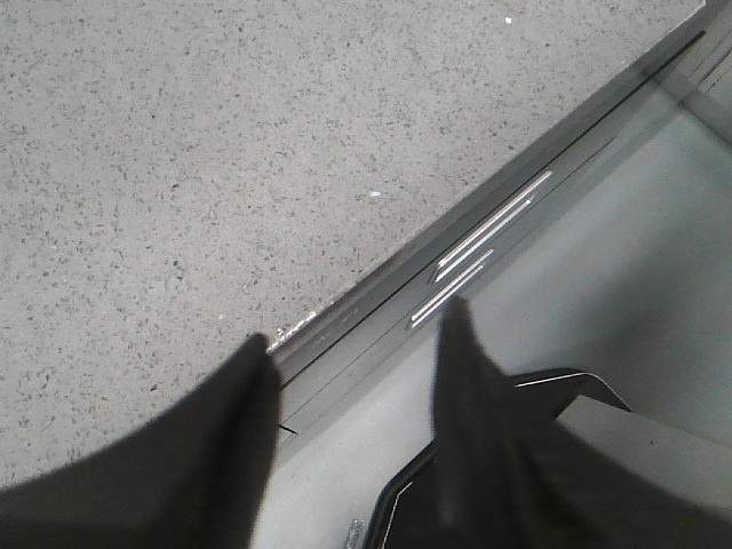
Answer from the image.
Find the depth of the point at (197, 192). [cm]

28.8 centimetres

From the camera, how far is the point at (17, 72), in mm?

309 millimetres

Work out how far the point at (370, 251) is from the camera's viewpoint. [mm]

280 millimetres

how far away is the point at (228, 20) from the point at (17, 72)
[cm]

11.8 centimetres

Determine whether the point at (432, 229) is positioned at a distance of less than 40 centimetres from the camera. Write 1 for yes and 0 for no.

1

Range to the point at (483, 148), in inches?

11.9 inches

